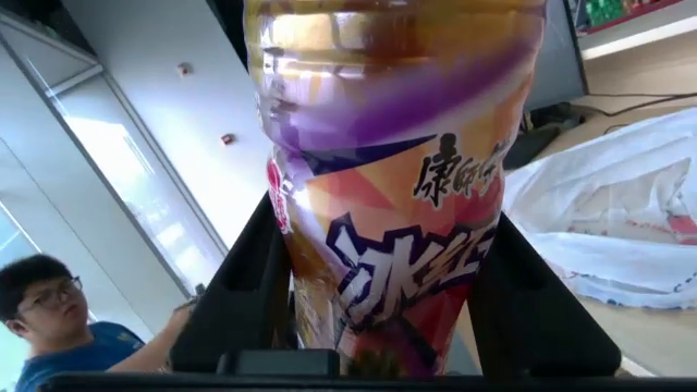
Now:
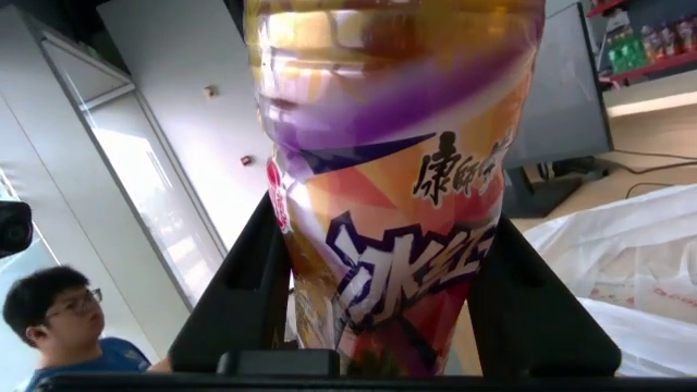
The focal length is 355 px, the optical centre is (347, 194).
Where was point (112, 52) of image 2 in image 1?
[74, 32]
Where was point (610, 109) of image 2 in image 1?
[585, 52]
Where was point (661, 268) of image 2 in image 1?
[633, 201]
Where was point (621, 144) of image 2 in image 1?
[595, 87]
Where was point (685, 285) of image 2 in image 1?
[655, 214]
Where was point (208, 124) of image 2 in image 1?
[185, 104]
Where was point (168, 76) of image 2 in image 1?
[137, 56]
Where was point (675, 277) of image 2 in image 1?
[645, 208]
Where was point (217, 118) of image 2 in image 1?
[193, 97]
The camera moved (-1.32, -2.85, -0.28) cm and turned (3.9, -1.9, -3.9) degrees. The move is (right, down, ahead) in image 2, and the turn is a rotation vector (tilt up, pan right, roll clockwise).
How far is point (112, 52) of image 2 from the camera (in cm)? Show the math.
In image 1: (74, 32)
Lens distortion: small
Without the rotation = (74, 32) rotated by (-3.9, 1.9, 3.9) degrees = (110, 47)
Parallax in y = 47 - 52 = -5 px, too small to triangulate
Depth ~ 284.7 cm
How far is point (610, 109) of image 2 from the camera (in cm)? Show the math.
In image 1: (585, 52)
Lens distortion: small
Without the rotation = (585, 52) rotated by (-3.9, 1.9, 3.9) degrees = (605, 93)
Parallax in y = 93 - 109 = -16 px
Pixels from centre = 93 - 194 = -101 px
Depth = (focal length * move down - pixels from centre * move ahead) / parallax = (355 * (-2.85) - (-101) * (-0.28)) / (-16) = (-1011.75 - 28.28) / (-16) = -1040.03 / (-16) = 65.0 cm
